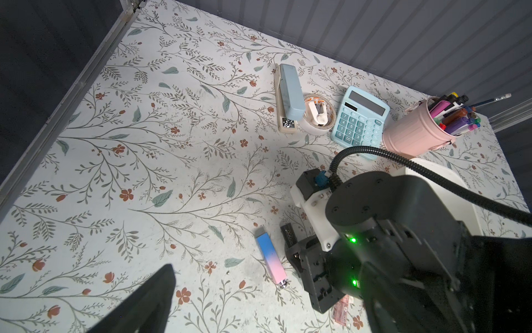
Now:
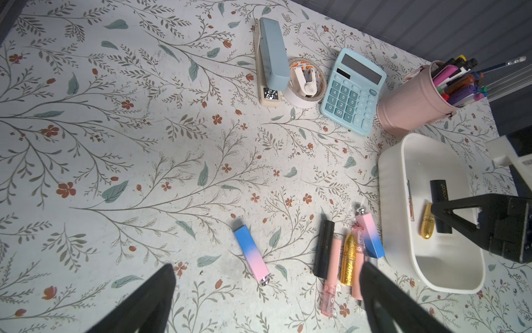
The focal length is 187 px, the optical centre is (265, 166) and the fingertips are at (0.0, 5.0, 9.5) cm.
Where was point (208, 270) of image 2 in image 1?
[233, 271]
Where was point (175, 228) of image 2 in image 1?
[207, 232]
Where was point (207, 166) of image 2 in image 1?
[234, 180]
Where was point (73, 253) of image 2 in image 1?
[128, 246]
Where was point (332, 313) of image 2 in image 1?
[345, 323]
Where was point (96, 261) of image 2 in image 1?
[145, 255]
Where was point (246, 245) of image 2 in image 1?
[266, 251]
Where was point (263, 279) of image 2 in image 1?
[281, 282]
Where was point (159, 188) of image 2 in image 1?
[196, 197]
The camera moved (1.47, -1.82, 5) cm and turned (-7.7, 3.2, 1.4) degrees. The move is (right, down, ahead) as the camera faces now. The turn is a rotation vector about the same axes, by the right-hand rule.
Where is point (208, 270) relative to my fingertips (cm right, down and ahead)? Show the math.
Match in image 1: (233, 271)
Lens distortion: small
Without the rotation = (233, 271) rotated by (7.7, -3.2, -1.4) degrees = (227, 242)
Shift in y = 242 − 270 = -28 px
Pixels from centre = 242 − 166 = 76 px
Depth = (focal length × move down − pixels from centre × move ahead) ÷ shift = (187 × (-1.82) − 76 × 5) ÷ (-28) = (-340.34 − 380) ÷ (-28) = -720.34 ÷ (-28) = 25.7 cm
Right of the camera ≈ -7.9 cm
Down from the camera ≈ 13.4 cm
From the fingertips = (right, down, depth) − fingertips = (-7.9, 13.4, 25.7) − (0.0, 5.0, 9.5) = (-7.9, 8.4, 16.2) cm
Between the fingers? no
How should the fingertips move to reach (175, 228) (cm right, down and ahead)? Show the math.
Match in image 1: (207, 232)
Lens distortion: small
Without the rotation = (207, 232) rotated by (7.7, -3.2, -1.4) degrees = (199, 207)
Shift in x = 199 − 175 = 24 px
Pixels from centre = 199 − 265 = -66 px
Depth = (focal length × move right − pixels from centre × move ahead) ÷ shift = (187 × 1.47 − (-66) × 5) ÷ 24 = (274.89 − (-330)) ÷ 24 = 604.89 ÷ 24 = 25.2 cm
Right of the camera ≈ -12.2 cm
Down from the camera ≈ 7.8 cm
From the fingertips = (right, down, depth) − fingertips = (-12.2, 7.8, 25.2) − (0.0, 5.0, 9.5) = (-12.2, 2.8, 15.7) cm
Between the fingers? no
